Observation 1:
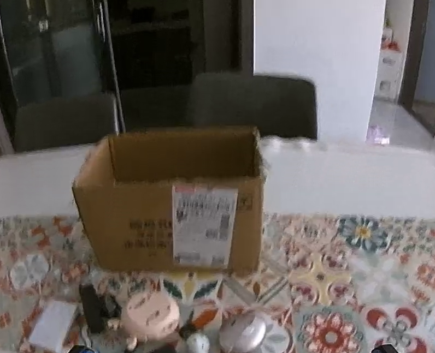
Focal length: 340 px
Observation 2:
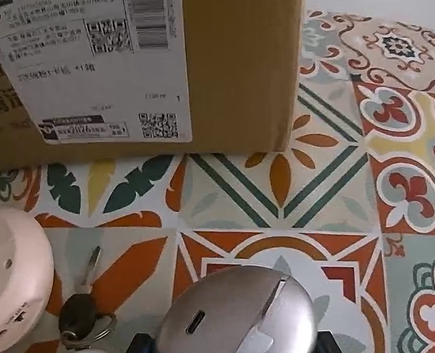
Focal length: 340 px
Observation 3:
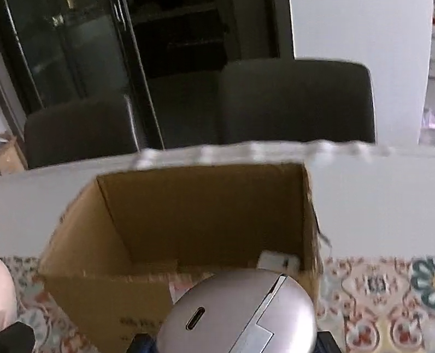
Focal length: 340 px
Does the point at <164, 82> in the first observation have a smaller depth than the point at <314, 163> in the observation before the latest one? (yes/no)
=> No
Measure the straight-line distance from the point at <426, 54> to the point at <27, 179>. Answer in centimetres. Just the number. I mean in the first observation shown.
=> 385.0
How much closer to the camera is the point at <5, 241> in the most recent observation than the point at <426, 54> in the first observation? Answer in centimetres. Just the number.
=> 248.4
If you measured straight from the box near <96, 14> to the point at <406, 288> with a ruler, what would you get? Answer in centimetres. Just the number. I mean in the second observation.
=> 15.6
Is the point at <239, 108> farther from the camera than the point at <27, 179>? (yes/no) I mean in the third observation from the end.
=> Yes
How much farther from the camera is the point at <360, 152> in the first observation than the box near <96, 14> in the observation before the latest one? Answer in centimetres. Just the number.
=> 67.3
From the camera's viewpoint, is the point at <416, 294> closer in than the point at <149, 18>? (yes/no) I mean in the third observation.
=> Yes
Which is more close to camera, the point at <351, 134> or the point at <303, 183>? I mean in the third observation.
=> point at <303, 183>
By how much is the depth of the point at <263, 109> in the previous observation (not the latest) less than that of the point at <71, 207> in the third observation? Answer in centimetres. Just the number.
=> 19.4
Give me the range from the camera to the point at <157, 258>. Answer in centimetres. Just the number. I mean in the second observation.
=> 14.2
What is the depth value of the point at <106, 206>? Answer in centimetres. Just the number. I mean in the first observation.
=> 39.9
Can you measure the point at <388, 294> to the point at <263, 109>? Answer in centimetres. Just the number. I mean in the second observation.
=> 9.2
